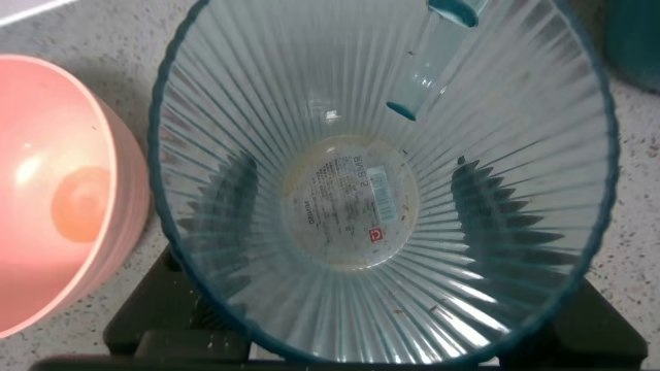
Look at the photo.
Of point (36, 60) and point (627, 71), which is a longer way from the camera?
point (627, 71)

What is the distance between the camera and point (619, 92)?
21.3 cm

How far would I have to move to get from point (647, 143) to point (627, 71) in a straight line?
4.7 cm

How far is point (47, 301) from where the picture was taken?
18.8 cm

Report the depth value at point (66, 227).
23.3 cm

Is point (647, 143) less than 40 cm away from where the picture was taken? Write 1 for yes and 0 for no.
1

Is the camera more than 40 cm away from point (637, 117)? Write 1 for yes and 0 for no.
0

